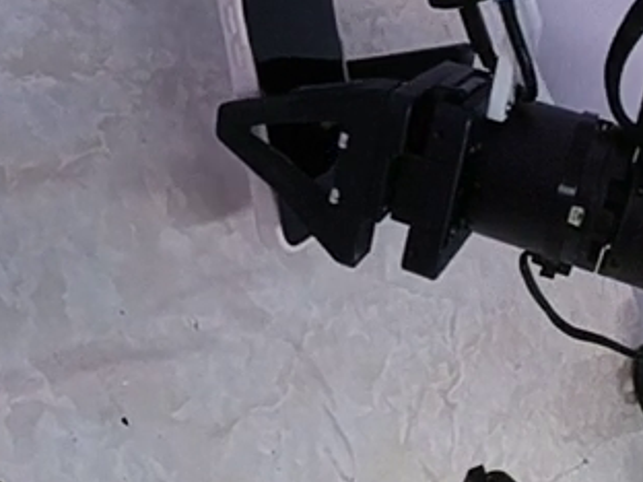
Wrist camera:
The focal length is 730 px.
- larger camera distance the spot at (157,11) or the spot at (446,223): The spot at (157,11)
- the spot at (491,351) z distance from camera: 47.9cm
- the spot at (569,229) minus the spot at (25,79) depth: -5.4cm
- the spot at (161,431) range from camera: 28.3cm
